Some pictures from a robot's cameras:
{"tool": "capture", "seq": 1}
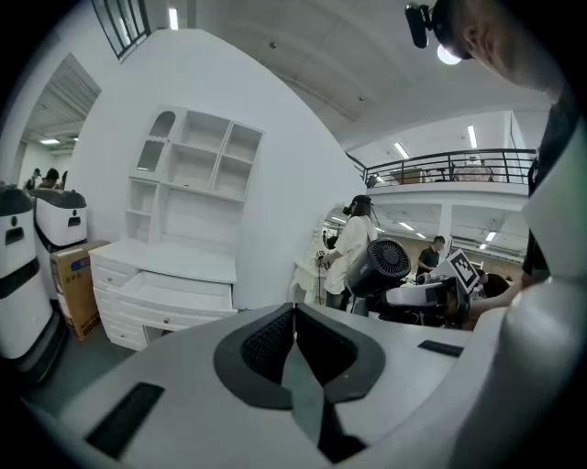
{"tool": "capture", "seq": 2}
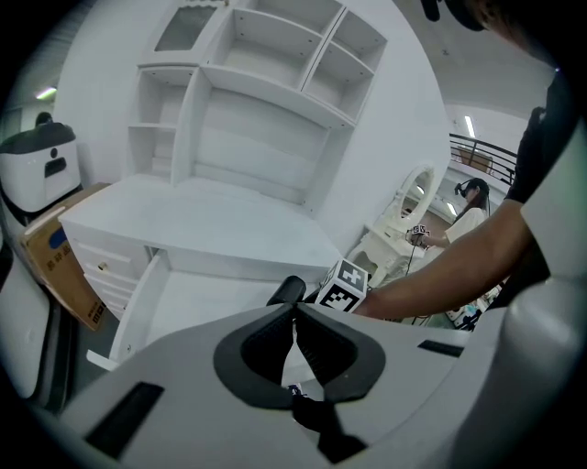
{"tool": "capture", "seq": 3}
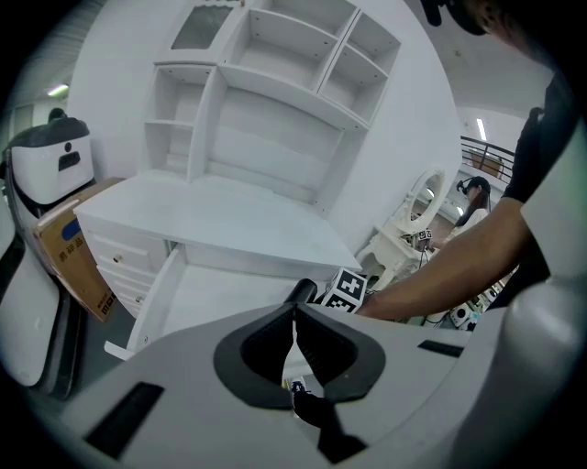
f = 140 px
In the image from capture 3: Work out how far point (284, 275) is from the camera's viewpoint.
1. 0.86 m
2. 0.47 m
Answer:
2
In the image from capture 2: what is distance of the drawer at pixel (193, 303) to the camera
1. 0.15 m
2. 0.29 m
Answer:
2
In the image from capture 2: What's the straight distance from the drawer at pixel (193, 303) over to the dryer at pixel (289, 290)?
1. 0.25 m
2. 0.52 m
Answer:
1
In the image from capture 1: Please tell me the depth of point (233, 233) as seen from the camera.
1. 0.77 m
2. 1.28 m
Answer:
2
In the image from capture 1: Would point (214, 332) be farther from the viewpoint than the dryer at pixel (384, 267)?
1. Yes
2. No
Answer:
2
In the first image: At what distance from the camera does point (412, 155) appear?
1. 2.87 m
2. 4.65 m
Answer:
2
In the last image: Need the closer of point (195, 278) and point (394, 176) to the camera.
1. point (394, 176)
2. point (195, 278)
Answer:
2
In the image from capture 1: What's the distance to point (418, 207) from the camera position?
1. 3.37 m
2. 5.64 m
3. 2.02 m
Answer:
1
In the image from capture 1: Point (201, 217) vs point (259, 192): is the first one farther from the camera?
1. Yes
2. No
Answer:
2
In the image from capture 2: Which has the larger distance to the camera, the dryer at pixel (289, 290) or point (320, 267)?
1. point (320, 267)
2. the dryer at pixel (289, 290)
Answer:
1
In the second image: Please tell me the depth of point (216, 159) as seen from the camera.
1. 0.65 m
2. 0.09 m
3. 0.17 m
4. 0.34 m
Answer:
1
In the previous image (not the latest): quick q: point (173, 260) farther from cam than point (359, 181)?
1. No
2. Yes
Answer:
1
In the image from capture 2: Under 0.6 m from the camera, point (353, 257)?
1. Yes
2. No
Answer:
2
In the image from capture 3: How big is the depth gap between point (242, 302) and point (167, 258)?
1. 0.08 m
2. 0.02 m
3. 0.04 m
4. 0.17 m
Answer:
1
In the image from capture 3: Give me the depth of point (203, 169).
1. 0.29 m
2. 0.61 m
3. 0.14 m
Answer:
2
